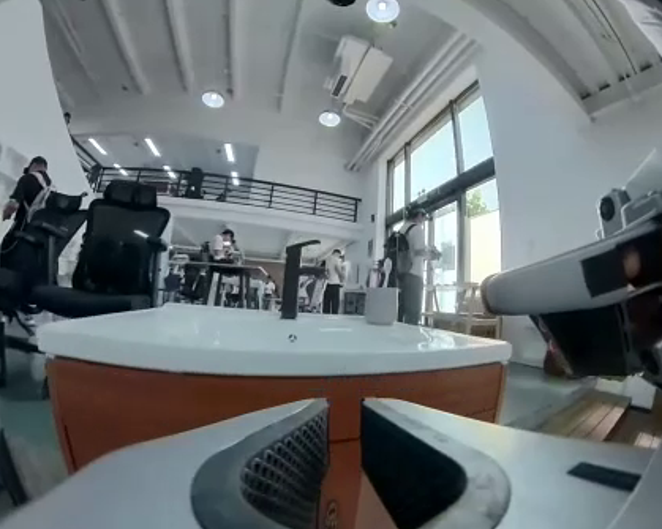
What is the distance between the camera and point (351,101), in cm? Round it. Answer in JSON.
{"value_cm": 526}
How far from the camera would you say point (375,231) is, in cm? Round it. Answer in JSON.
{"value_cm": 623}
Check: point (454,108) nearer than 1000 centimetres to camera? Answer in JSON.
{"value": true}
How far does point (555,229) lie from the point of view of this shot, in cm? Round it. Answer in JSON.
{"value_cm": 195}
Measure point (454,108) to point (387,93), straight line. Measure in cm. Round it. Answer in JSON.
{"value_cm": 200}
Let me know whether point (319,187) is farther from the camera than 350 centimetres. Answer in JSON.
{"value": true}
